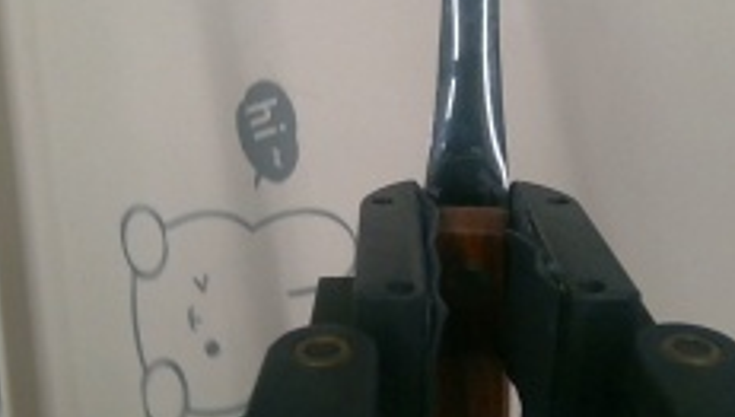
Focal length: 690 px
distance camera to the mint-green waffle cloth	Can't see any mint-green waffle cloth
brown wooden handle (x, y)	x=462, y=294
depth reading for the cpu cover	Not in the image
